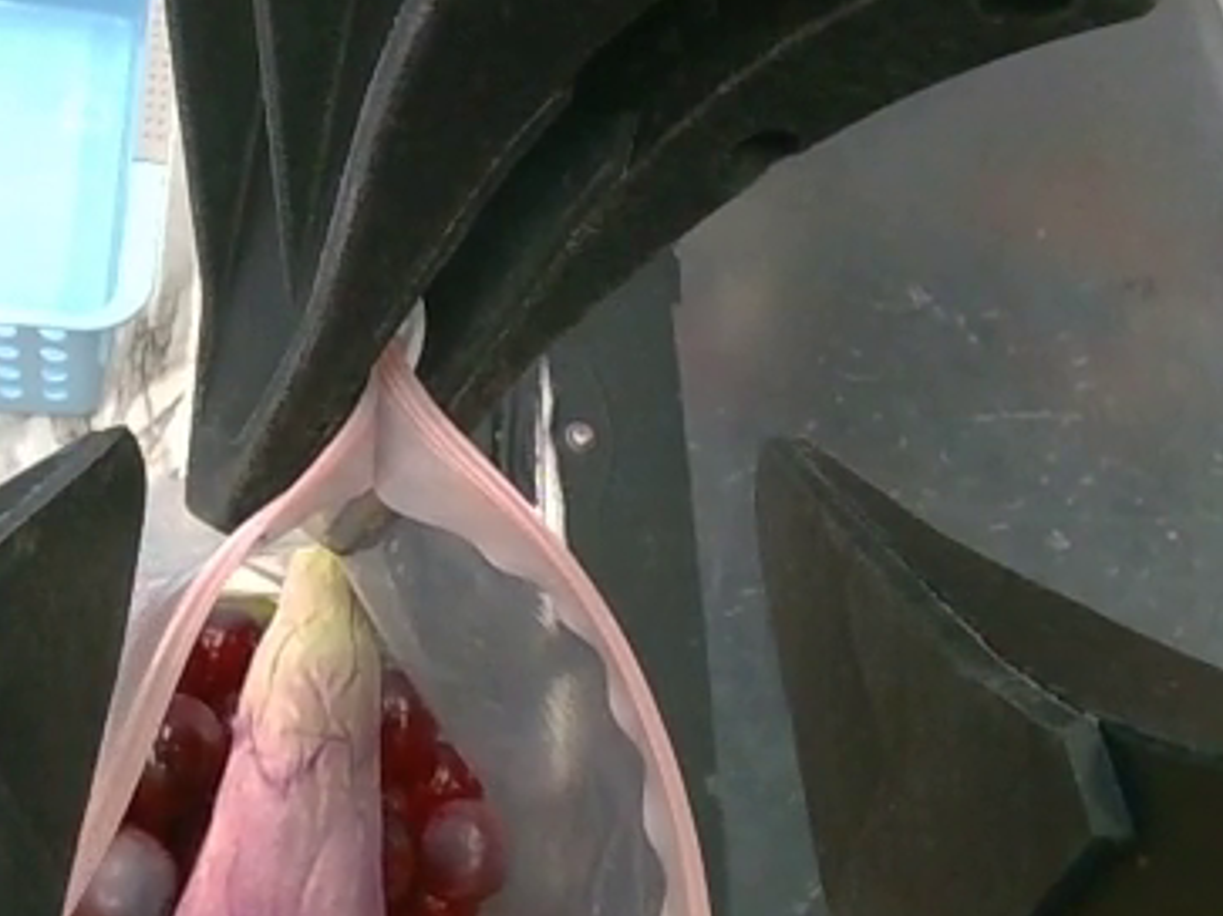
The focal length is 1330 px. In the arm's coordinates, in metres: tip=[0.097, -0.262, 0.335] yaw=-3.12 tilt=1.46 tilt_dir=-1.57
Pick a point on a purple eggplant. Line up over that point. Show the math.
Purple eggplant: pixel (261, 890)
Spot straight below the gripper: (424, 510)
Gap right in the image ≈ -0.010 m
Gap up in the image ≈ -0.033 m
Image right, in the arm's axes = (cos(yaw), sin(yaw)) = (cos(-3.12), sin(-3.12)) = (-1.000, -0.022)
Image up, in the arm's axes = (-sin(yaw), cos(yaw)) = (0.022, -1.000)
Move = gap right · image right + gap up · image up = -0.010 · (-1.000, -0.022) + (-0.033) · (0.022, -1.000) = (0.009, 0.033) m
Goal = tip + move = (0.097, -0.262) + (0.009, 0.033) = (0.106, -0.229) m
Length of the move = √(0.009² + 0.033²) = 0.034 m
Lined up already (within 0.02 m)? 0.034 ≥ 0.02, so no
